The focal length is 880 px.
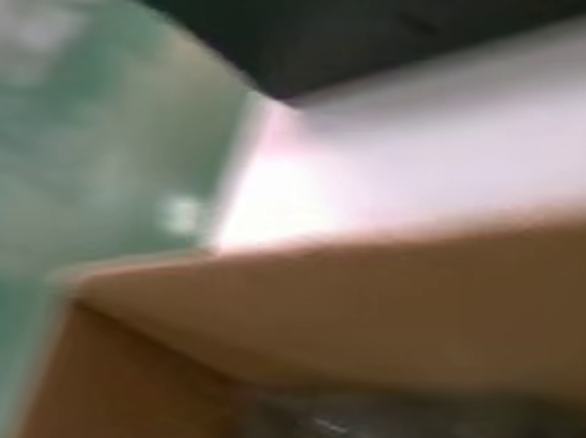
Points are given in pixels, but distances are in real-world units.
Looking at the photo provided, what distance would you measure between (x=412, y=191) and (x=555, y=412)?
0.192m

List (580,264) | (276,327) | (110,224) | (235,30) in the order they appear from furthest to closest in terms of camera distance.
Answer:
(110,224) → (235,30) → (276,327) → (580,264)

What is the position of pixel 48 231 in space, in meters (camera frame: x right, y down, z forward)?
(-0.789, 0.041, 2.803)

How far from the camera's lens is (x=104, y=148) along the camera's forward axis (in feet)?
9.223

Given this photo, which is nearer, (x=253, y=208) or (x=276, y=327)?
(x=276, y=327)

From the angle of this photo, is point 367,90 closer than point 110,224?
Yes

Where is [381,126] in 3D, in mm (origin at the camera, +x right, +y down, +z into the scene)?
(51, -54, 529)

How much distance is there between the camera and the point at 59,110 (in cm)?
326.4

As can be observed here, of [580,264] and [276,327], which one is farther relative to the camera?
[276,327]

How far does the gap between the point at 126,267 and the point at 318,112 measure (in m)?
0.298

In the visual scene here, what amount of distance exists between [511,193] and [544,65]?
0.074 meters

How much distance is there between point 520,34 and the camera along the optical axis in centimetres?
46.9

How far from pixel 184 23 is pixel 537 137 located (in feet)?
0.773

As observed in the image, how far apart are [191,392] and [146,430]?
0.091 feet

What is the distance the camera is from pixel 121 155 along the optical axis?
269.1cm

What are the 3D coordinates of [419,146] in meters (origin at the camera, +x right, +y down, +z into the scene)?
(0.069, -0.039, 0.495)

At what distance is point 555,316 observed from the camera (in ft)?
0.768

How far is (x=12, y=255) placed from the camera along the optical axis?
2.916 metres

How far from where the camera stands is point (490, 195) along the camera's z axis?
441mm

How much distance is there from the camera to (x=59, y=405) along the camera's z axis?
13.02 inches

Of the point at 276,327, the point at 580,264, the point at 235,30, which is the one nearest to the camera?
the point at 580,264

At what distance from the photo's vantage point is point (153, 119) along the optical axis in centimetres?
264.5

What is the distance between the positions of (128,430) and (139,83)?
2.586 m
